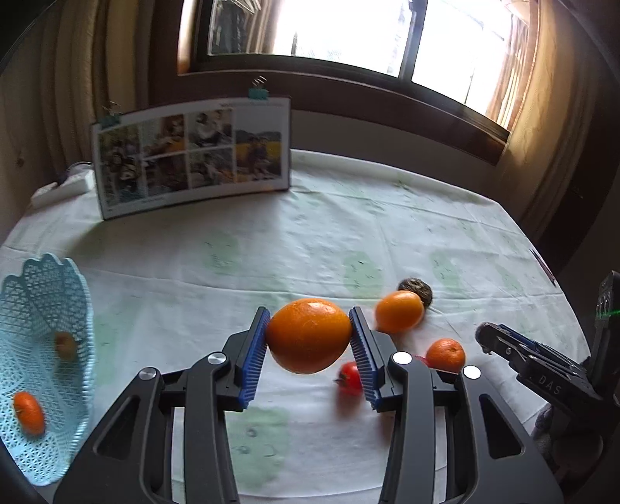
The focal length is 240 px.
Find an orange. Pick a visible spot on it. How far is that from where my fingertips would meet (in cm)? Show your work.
Where the fingertips would meet: at (307, 316), depth ≈ 13.1 cm
Orange: at (309, 333), depth ≈ 10.3 cm
Ahead = object depth - fingertip depth = 10.3 - 13.1 = -2.8 cm
Right of the fingertips ≈ 0.1 cm
Down from the fingertips ≈ 0.0 cm
Distance = sqrt(ahead^2 + right^2 + down^2) = sqrt((-2.8)^2 + 0.1^2 + 0.0^2) = 2.8 cm
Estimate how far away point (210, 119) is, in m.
0.260
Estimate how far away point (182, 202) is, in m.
0.294
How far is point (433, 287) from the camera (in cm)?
25.2
